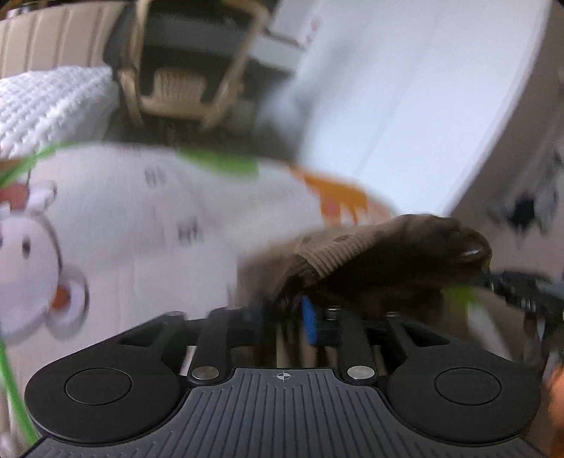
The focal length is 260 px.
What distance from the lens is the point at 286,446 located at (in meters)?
0.04

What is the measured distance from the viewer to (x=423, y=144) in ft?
2.46

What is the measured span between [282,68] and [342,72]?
446 mm

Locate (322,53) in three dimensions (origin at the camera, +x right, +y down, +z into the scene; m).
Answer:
(0.220, -0.988, 1.199)

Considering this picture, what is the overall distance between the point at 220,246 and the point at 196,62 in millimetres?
846

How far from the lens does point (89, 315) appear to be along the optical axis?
0.18m

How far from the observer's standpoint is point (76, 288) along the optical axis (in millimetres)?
185

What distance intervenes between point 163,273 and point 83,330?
0.10 meters

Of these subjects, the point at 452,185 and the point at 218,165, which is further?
the point at 452,185

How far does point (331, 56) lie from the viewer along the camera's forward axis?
113.3 cm

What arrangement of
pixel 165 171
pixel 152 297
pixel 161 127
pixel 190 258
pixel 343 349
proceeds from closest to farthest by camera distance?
pixel 343 349 → pixel 152 297 → pixel 190 258 → pixel 165 171 → pixel 161 127

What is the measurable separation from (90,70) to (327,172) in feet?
3.96

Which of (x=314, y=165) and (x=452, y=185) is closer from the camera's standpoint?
(x=452, y=185)

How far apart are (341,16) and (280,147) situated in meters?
0.91

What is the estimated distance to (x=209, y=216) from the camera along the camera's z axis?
310 millimetres

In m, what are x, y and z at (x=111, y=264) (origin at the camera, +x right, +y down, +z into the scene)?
(-0.169, 0.030, 0.222)

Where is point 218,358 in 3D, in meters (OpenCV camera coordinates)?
(-0.018, 0.035, 0.067)

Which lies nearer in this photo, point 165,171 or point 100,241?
point 100,241

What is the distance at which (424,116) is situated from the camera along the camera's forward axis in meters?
0.73

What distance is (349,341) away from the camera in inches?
2.98

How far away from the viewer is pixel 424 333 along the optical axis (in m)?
0.08

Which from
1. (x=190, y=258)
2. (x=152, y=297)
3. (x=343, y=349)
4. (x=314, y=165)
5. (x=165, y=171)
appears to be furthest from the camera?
(x=314, y=165)

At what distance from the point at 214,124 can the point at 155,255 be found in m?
0.80
